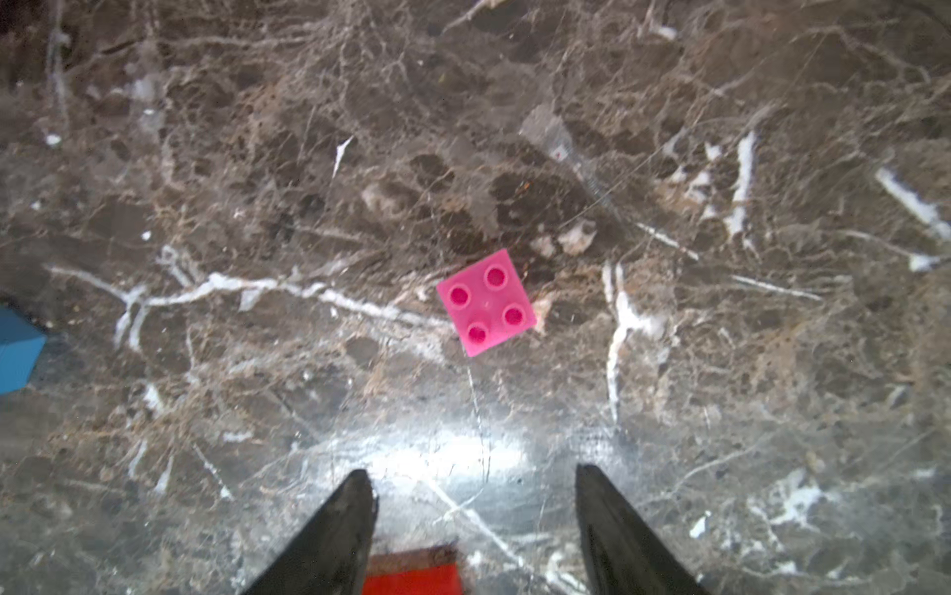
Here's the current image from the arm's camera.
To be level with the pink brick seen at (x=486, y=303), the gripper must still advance 2.2 inches.
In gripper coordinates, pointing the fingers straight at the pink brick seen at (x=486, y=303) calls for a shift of 0.2 inches right and 1.0 inches up.
